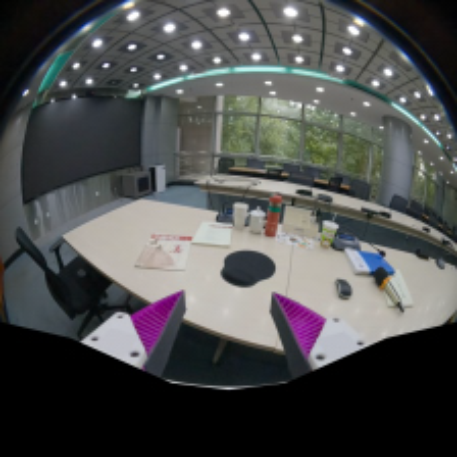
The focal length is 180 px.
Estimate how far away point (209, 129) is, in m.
5.141
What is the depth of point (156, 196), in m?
4.250
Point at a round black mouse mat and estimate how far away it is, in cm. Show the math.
Position in the image: (247, 268)
Opposite edges: (221, 269), (274, 269)
Apparent size = 274 − 221 = 53 px
True size ≈ 21.1 cm
Distance = focal length × true size / apparent size = 180 × 21.1 / 53 = 71.7 cm
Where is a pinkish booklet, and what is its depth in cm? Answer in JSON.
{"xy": [164, 254], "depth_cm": 74.0}
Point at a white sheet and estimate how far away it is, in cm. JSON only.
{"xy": [213, 235], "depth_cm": 91.1}
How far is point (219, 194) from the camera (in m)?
2.495
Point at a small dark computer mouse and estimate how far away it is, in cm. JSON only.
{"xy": [343, 288], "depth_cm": 52.8}
